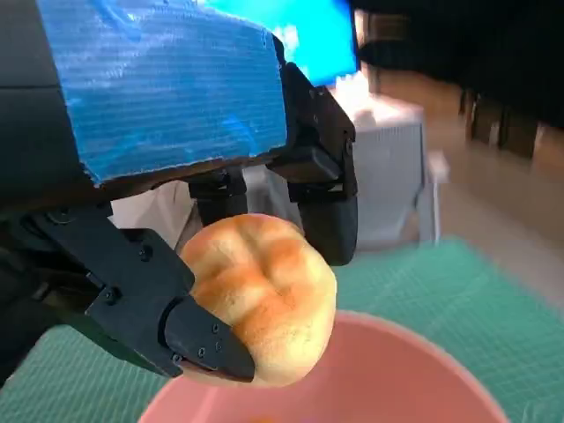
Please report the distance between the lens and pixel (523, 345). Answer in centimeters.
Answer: 31.7
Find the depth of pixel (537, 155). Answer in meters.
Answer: 2.426
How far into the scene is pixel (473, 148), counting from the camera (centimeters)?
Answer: 312.7
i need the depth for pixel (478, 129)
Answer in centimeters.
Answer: 294.9
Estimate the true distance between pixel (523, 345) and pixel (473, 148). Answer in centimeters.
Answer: 328.0
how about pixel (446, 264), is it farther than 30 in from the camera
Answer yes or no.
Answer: no
